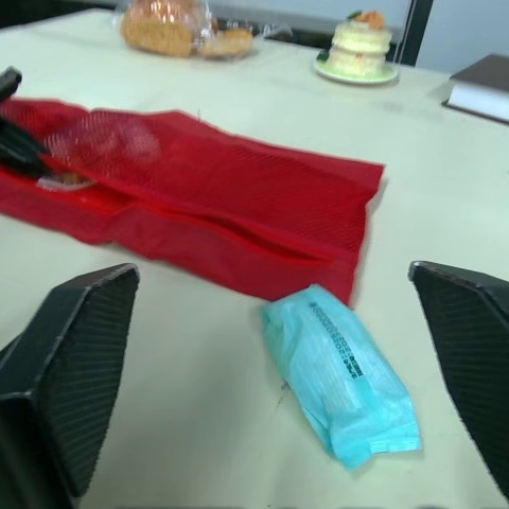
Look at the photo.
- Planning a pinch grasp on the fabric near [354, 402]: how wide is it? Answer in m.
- approximately 0.046 m
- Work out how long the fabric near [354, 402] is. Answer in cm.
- approximately 8.7 cm
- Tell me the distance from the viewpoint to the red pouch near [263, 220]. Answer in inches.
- approximately 12.0 in
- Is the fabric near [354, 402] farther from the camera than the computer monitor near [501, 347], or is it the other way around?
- the fabric
